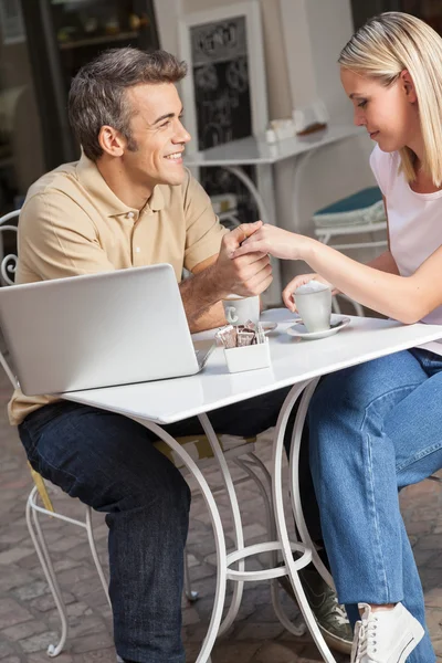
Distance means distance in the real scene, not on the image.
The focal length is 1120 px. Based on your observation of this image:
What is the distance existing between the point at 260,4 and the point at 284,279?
1461 millimetres

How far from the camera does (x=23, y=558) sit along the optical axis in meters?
3.56

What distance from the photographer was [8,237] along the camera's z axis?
303 inches

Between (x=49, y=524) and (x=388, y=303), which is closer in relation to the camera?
(x=388, y=303)

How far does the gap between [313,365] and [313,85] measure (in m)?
3.99

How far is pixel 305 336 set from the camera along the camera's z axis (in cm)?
230

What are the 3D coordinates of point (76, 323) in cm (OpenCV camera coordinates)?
(-28, -2, 218)

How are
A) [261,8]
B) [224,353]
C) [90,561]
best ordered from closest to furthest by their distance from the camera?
[224,353]
[90,561]
[261,8]

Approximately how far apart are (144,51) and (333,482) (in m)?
1.14

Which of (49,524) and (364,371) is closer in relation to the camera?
(364,371)

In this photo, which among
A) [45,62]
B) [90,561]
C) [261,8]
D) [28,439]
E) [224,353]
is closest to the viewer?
[224,353]

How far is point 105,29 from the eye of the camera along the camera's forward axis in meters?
7.96

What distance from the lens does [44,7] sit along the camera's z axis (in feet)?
25.5

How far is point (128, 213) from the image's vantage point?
2.70 meters

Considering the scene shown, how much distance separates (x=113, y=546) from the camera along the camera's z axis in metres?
2.39

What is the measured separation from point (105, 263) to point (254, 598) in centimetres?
106

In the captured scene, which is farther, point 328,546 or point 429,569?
point 429,569

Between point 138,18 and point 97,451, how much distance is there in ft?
19.5

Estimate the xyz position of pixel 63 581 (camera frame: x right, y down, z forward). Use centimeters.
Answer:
(-47, 75, 335)

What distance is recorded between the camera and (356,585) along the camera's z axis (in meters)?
2.22

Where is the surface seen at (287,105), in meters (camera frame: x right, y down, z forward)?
(0.35, -1.20, 5.96)

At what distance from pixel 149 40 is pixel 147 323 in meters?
5.94

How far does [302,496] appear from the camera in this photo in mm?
2713
